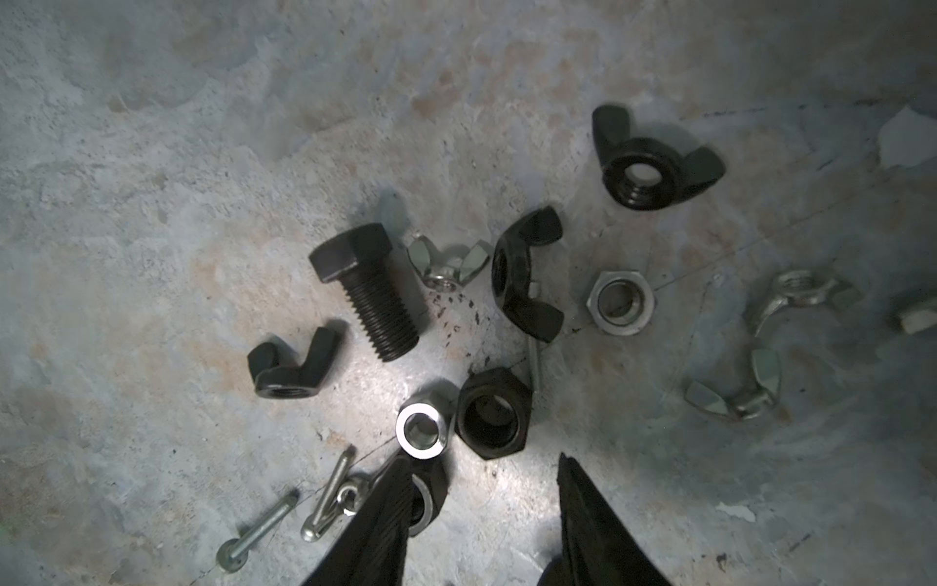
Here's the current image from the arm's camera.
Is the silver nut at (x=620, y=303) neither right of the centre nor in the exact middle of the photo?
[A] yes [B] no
[B]
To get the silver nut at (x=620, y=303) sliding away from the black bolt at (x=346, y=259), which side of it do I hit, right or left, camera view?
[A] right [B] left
[B]
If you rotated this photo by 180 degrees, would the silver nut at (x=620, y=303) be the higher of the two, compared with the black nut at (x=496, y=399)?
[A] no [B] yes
[A]
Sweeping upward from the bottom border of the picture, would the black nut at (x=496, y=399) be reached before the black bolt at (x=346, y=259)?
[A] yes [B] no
[A]
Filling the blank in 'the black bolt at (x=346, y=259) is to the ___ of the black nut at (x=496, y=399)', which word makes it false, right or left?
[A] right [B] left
[A]
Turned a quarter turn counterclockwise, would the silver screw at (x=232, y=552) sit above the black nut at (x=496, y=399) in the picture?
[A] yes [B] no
[B]
